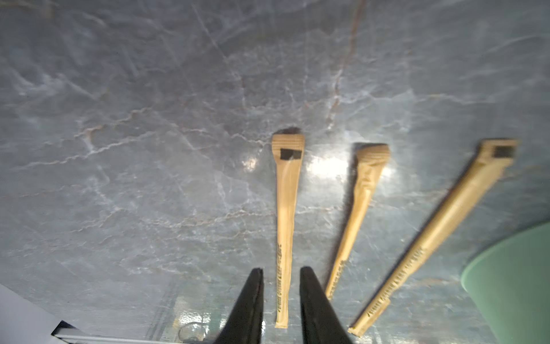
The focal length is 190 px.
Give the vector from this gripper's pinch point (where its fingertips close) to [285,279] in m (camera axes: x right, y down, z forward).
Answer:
(0.007, 0.036, 0.067)

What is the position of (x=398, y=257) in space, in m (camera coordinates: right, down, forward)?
(0.089, 0.061, 0.142)

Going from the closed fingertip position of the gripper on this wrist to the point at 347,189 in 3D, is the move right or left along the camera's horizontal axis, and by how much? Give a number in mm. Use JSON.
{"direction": "right", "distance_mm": 39}

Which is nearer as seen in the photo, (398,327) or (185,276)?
(185,276)

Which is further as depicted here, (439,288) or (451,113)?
(439,288)

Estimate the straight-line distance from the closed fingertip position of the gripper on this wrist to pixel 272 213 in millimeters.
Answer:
37

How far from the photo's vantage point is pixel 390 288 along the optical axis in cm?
15.7

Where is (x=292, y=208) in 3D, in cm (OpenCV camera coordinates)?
(0.9, 2.2, 11.5)

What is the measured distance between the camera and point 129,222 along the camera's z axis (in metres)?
0.14

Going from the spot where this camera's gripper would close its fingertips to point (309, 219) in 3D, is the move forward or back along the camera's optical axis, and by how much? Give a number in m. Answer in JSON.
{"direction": "forward", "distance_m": 0.028}

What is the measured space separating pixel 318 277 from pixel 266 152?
4.83 inches

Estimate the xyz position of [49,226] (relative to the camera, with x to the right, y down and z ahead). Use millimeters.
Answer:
(-172, 40, 145)

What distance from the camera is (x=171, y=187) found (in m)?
0.12

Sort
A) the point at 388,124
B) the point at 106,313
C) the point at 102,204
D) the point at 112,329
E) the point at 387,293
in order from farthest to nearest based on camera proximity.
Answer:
the point at 112,329 → the point at 106,313 → the point at 387,293 → the point at 102,204 → the point at 388,124

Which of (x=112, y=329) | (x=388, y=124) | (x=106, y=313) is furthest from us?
(x=112, y=329)

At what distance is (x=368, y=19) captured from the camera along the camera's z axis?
6.5 centimetres

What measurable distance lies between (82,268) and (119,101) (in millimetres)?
189

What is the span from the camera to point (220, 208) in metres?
0.12

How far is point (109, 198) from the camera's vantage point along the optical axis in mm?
123

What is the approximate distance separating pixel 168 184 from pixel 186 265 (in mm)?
88

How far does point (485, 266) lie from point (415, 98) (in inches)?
5.26

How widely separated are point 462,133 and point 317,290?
0.294 ft

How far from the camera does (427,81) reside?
0.244ft

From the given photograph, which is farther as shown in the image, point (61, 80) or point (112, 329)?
point (112, 329)

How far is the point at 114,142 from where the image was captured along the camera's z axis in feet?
0.32

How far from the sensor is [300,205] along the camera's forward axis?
0.384 ft

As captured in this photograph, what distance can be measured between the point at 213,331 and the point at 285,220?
256 mm
